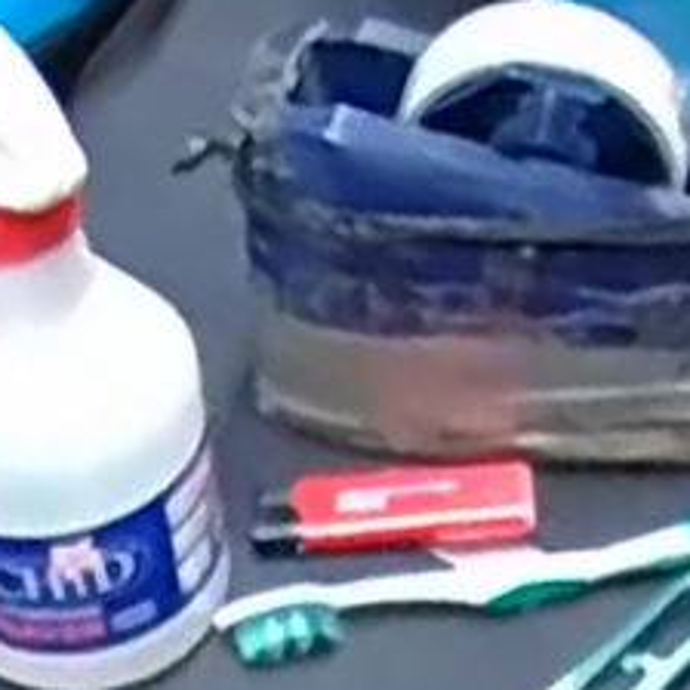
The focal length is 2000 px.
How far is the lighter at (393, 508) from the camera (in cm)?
57.3
